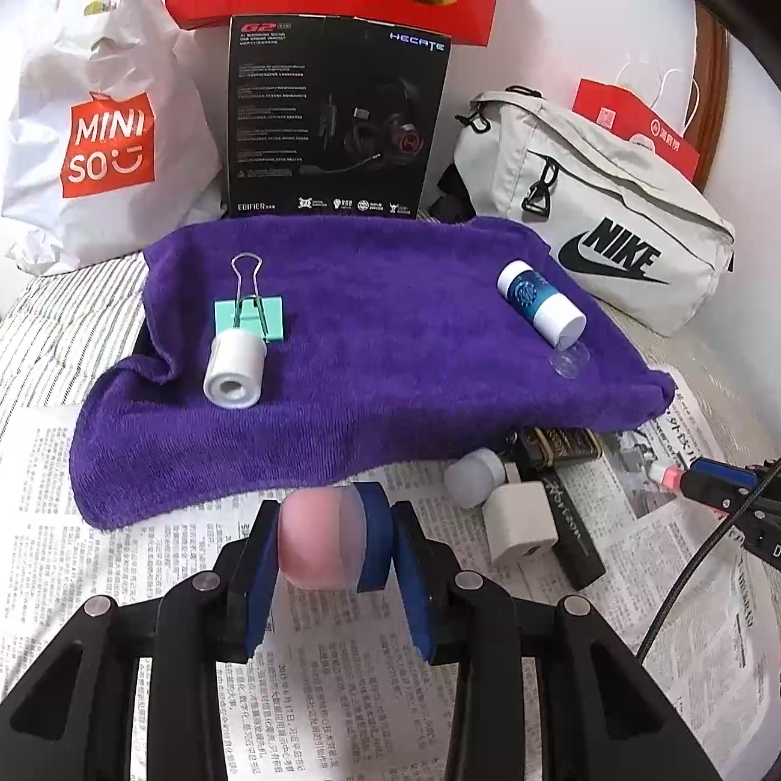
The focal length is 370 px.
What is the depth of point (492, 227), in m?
0.306
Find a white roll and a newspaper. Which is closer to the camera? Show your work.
White roll: pixel (236, 367), depth ≈ 16.8 cm
Newspaper: pixel (336, 695), depth ≈ 10.8 cm
Compare the depths: 10.8 < 16.8
Closer: newspaper
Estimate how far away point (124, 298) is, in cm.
25.2
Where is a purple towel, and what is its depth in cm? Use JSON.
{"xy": [402, 356], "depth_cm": 21.9}
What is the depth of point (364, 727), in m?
0.099
